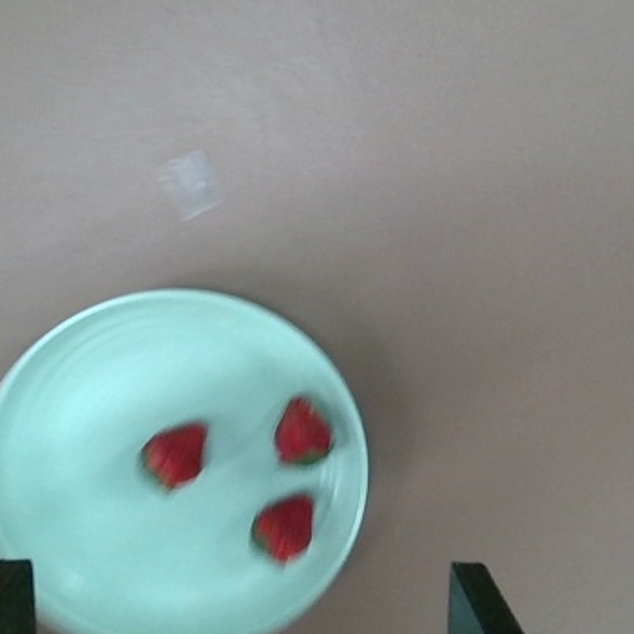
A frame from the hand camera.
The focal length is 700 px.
Which is longer, physically speaking: the small pale scrap or the plate seen at (x=147, y=571)? Answer: the plate
Would a 4.9 cm gap between the fingers be too small for the red strawberry seen at (x=279, y=531)? Return a boolean. Answer: false
Moving the red strawberry seen at (x=279, y=531) toward the plate seen at (x=147, y=571): is that a move to the left or to the right in this view? Answer: left
